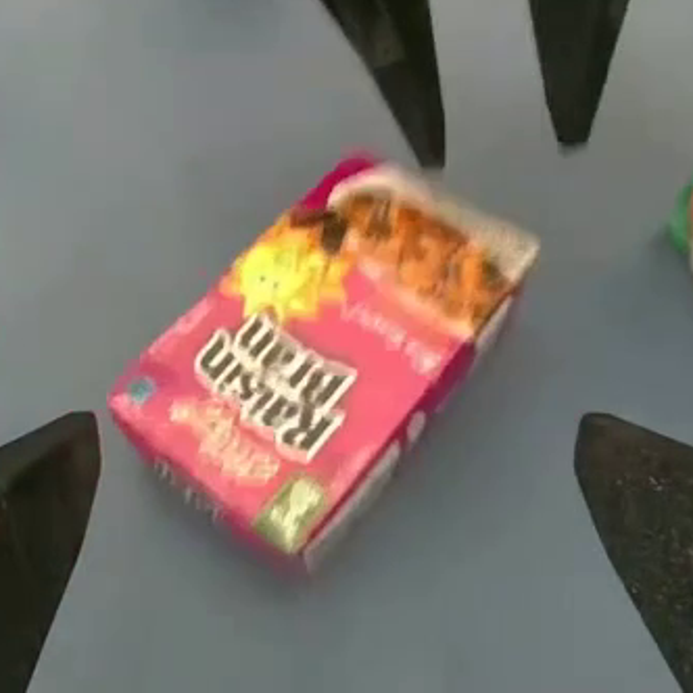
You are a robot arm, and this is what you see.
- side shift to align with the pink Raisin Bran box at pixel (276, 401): Left 1.1 cm.
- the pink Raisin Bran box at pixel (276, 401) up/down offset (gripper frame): Down 3.2 cm.
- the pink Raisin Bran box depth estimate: 19.5 cm.
